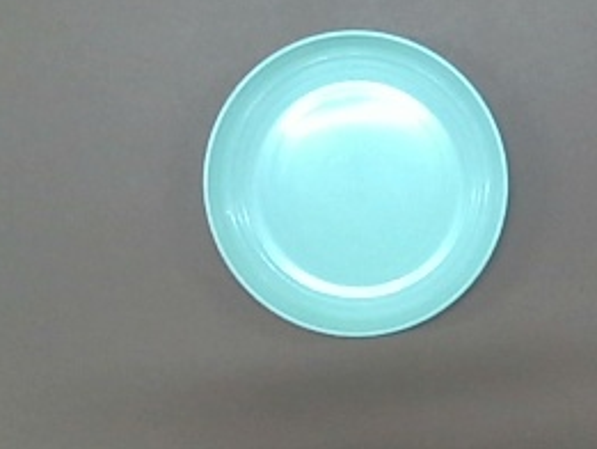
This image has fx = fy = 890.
Between the surface at 236,447 and the surface at 584,443, how far is it, in centimetres? Reply in plain English. -> Somewhere around 24.2 centimetres.
Range to the surface at 584,443, in centimetres? Reply in plain English. -> It's 59.2 centimetres away.
What's the camera's distance to the surface at 236,447, in centimetres? Reply in plain English. -> Close to 62.0 centimetres.
please estimate depth for the surface at 435,143
[centimetres] Reply in plain English. -> Looks like 58.7 centimetres.
What's the z-distance of the surface at 101,136 from the camera, in centimetres? Reply in plain English. -> 61.6 centimetres.
Looking at this photo, what's the depth of the surface at 508,46, in centimetres? Reply in plain English. -> The surface at 508,46 sits about 58.2 centimetres away.
If I'm looking through this camera, how far away is the surface at 470,404, in centimetres? Reply in plain English. -> It's 60.0 centimetres away.
Find the depth of the surface at 403,106. [centimetres] Reply in plain English. -> About 58.7 centimetres.
